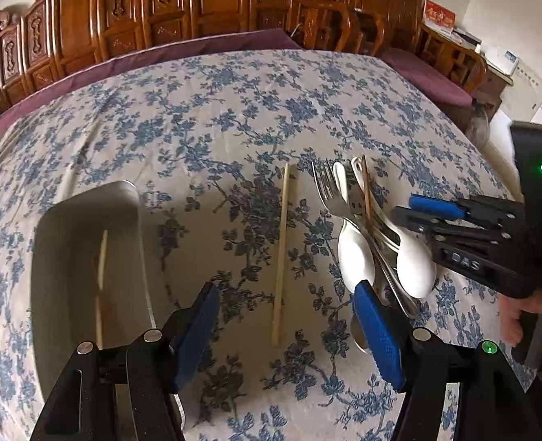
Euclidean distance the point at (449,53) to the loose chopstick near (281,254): 1445 mm
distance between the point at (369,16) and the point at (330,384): 951 mm
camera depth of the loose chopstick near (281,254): 225 mm
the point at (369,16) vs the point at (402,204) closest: the point at (402,204)
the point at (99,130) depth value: 316 mm
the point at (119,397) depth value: 139 mm
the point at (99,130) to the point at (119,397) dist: 370 mm
